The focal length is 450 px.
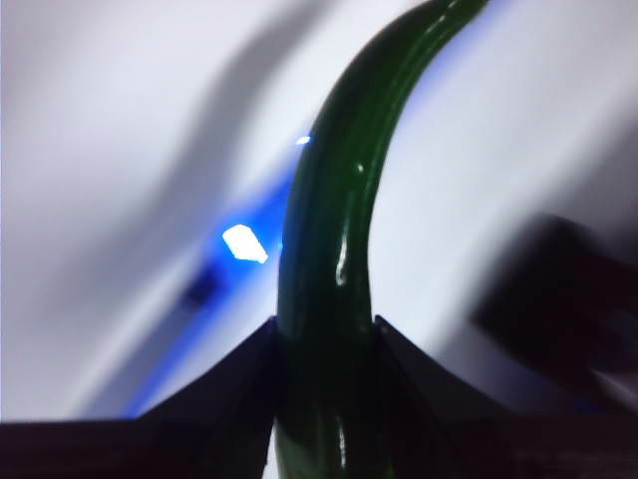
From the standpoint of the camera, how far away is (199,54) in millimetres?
172

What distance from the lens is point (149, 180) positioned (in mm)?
177

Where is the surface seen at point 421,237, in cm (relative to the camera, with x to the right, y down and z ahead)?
(5.1, -0.2, 24.5)

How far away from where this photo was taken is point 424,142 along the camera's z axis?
0.231m

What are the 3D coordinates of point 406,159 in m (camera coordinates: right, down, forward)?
(0.040, -0.041, 0.230)

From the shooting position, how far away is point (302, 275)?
0.103m

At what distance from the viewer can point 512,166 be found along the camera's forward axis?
259mm

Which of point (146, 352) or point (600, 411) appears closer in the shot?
point (146, 352)

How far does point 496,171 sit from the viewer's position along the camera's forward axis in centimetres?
25.5

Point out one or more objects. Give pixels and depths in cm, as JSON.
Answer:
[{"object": "cucumber", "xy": [335, 258], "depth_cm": 10.2}]

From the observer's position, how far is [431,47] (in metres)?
0.113

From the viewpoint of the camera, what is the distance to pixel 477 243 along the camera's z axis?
0.863ft

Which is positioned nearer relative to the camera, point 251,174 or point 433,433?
point 433,433

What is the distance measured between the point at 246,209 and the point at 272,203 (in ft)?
0.039

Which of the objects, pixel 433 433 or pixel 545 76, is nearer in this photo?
pixel 433 433

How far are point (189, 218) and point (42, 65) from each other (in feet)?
0.238

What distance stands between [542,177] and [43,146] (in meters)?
0.253

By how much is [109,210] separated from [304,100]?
91 millimetres
